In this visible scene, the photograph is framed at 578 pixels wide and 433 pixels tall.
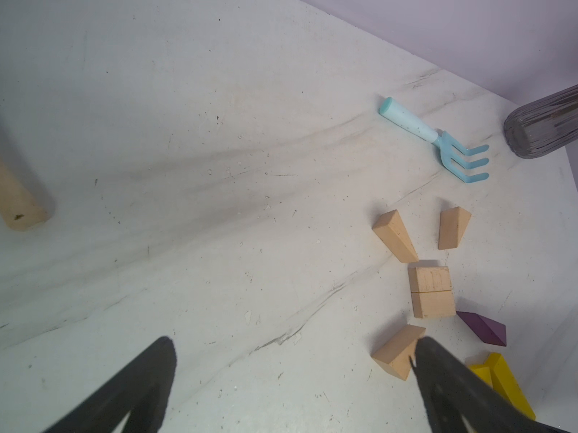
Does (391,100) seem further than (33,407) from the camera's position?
Yes

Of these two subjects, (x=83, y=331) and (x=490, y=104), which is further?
(x=490, y=104)

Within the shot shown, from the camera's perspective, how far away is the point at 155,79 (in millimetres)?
262

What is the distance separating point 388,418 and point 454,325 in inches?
5.87

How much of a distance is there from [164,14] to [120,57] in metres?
0.08

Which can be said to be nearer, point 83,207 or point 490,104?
point 83,207

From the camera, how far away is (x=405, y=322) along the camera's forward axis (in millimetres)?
300

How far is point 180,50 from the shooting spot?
0.28 meters

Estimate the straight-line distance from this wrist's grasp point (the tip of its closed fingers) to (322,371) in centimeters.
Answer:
18.9

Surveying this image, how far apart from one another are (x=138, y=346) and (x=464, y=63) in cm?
65.8

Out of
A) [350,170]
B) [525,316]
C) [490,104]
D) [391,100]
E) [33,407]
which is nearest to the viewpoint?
[33,407]

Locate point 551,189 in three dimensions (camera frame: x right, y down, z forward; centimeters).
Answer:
(55.7, -5.3, 49.5)

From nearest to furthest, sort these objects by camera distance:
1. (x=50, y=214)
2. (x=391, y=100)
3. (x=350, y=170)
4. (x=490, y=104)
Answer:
(x=50, y=214), (x=350, y=170), (x=391, y=100), (x=490, y=104)

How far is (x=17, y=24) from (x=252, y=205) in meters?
0.26

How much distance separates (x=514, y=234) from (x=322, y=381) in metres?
0.42

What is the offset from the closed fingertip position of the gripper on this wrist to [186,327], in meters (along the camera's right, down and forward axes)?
(-0.094, 0.043, 0.125)

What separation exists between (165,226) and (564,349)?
2.085 ft

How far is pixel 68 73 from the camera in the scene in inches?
9.25

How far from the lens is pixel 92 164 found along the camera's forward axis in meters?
0.23

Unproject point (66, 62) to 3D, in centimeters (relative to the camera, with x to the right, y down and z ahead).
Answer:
(-21.0, -13.7, 23.6)

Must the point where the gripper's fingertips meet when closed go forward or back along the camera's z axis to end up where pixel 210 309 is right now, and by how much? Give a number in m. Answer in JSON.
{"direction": "forward", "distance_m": 0.135}

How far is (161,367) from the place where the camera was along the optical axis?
3.48 inches

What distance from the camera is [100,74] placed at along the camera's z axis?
0.801ft

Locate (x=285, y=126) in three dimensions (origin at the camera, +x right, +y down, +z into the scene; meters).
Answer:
(-0.004, -0.106, 0.304)

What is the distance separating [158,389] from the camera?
0.285 feet

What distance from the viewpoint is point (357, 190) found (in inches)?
12.62

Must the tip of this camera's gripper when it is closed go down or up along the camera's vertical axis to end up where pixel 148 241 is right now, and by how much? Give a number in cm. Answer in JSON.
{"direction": "up", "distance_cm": 2.8}
